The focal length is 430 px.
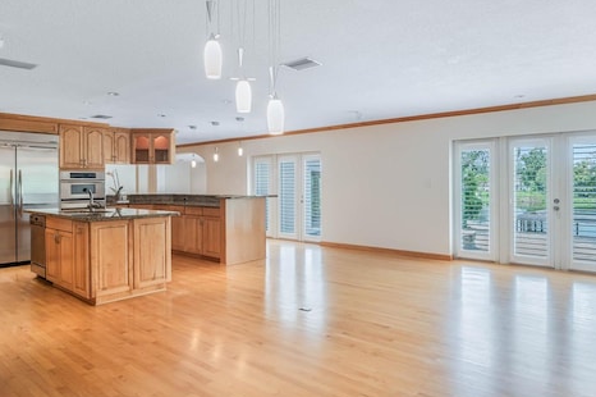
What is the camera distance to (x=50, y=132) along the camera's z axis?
7323mm

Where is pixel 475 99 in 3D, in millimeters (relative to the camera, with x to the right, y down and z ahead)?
(2460, -1376, 5748)

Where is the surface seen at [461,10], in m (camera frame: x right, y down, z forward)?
(1.11, -1.28, 2.81)

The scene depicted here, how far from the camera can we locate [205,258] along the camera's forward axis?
23.6 feet

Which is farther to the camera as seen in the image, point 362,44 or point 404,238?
point 404,238

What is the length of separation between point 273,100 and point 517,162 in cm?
504

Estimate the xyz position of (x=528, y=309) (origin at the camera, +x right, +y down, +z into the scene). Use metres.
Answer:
(2.32, 1.11, 4.20)

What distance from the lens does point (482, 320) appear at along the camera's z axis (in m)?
3.89

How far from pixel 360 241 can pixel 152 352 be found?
17.7ft

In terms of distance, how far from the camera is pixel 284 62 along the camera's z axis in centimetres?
400

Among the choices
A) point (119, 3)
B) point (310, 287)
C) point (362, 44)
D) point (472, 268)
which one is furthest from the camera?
point (472, 268)

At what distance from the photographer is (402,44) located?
3.49m

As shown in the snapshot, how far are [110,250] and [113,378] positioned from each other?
2.05m

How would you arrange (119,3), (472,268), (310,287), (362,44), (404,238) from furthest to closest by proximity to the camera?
(404,238), (472,268), (310,287), (362,44), (119,3)

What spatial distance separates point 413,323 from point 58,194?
6.22 meters

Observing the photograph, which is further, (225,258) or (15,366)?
(225,258)

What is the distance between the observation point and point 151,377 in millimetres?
2904

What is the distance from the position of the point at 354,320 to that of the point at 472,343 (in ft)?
3.43

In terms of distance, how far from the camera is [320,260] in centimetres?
704

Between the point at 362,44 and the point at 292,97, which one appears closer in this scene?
the point at 362,44

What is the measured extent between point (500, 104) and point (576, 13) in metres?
3.47

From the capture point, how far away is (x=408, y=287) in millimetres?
5146

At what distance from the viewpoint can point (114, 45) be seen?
3600 millimetres
